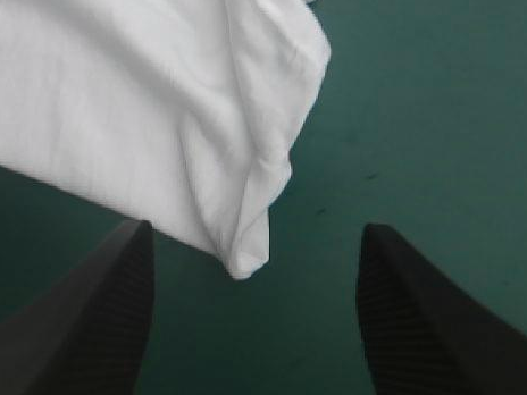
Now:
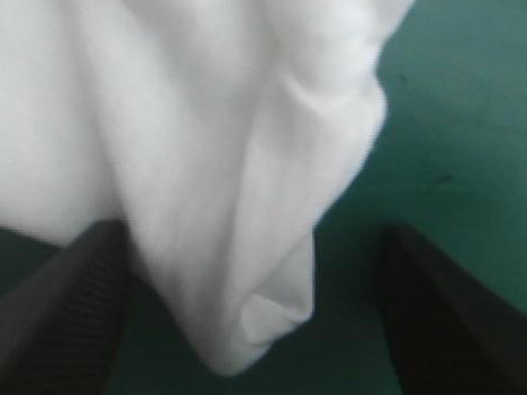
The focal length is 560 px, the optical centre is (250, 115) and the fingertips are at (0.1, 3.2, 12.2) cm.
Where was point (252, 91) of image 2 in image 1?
[248, 165]
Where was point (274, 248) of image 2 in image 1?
[252, 215]
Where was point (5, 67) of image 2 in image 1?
[151, 157]
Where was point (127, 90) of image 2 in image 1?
[202, 166]
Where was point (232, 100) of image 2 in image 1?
[239, 169]
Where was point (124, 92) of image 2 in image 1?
[200, 167]
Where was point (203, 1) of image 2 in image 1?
[231, 134]
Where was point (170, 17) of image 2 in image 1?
[220, 140]
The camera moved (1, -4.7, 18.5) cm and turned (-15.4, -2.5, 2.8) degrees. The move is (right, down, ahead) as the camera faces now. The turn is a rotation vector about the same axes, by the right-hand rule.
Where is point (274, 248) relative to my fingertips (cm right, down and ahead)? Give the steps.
Same point in image 1: (252, 215)
Lens distortion: small
With the camera's turn undone = (252, 215) rotated by (15.4, 2.5, -2.8) degrees = (278, 63)
Parallax in y = 63 - 248 = -185 px
Pixels from centre = 63 - 115 = -52 px
Depth = (focal length * move down - pixels from centre * move ahead) / parallax = (560 * (-4.7) - (-52) * 18.5) / (-185) = (-2632 - (-962)) / (-185) = -1670 / (-185) = 9.0 cm
Right of the camera = (x - centre x) * depth / focal length = (274 - 250) * 9.0 / 560 = 0.4 cm
Down from the camera = (y - centre y) * depth / focal length = (248 - 115) * 9.0 / 560 = 2.1 cm
Offset = (right, down, depth) - fingertips = (0.4, 2.1, 9.0) - (0.1, 3.2, 12.2) = (0.3, -1.1, -3.2) cm
Between the fingers? no
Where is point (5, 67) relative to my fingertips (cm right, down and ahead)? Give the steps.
Same point in image 1: (151, 157)
Lens distortion: small
With the camera's turn undone = (151, 157) rotated by (15.4, 2.5, -2.8) degrees = (173, 10)
Parallax in x = 173 - 5 = 168 px
Pixels from centre = 173 - 250 = -77 px
Depth = (focal length * move right - pixels from centre * move ahead) / parallax = (560 * 1 - (-77) * 18.5) / 168 = (560 - (-1424.5)) / 168 = 1984.5 / 168 = 11.8 cm
Right of the camera = (x - centre x) * depth / focal length = (5 - 250) * 11.8 / 560 = -5.2 cm
Down from the camera = (y - centre y) * depth / focal length = (67 - 115) * 11.8 / 560 = -1.0 cm
Offset = (right, down, depth) - fingertips = (-5.2, -1.0, 11.8) - (0.1, 3.2, 12.2) = (-5.3, -4.2, -0.4) cm
Between the fingers? no
